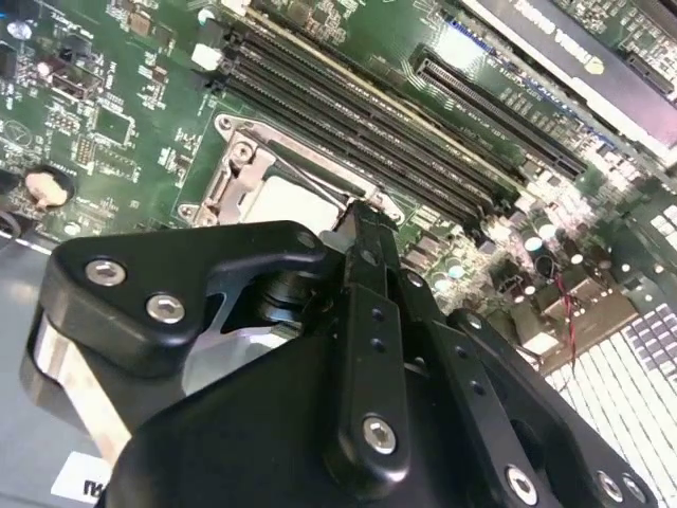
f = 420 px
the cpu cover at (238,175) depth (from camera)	20.1 centimeters
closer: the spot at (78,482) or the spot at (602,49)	The spot at (602,49)
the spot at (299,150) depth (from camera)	19.4 centimeters
